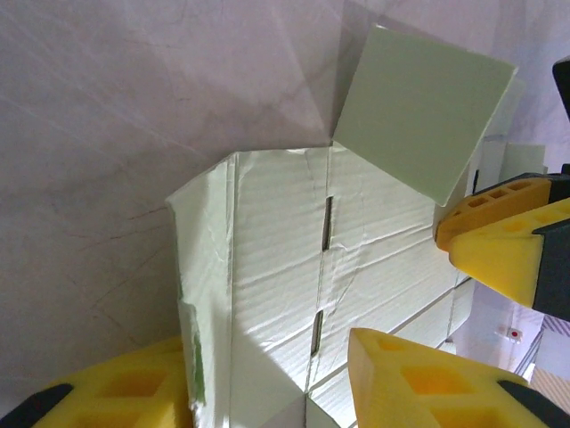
Measured from the camera, the closer of the creased side panel near (294, 267) and the spot at pixel (335, 318) is the creased side panel near (294, 267).
Between the spot at pixel (427, 292) and the spot at pixel (413, 97), the one closer to the camera is the spot at pixel (413, 97).
Checking the spot at pixel (283, 12) against the spot at pixel (86, 127), the one with less depth is the spot at pixel (86, 127).
The 3D distance between the spot at pixel (413, 97) and the spot at pixel (427, 292) comes to 14.8 cm.
In this image, the depth of the spot at pixel (222, 291) is roughly 9.3 cm.
Seen from the camera, the spot at pixel (158, 153) lies at a depth of 7.9 cm.
The segment joining the spot at pixel (158, 153) and the creased side panel near (294, 267) has a length of 6.1 cm.
The straight-line distance between the spot at pixel (283, 12) and the spot at pixel (335, 318) is 11.2 cm.
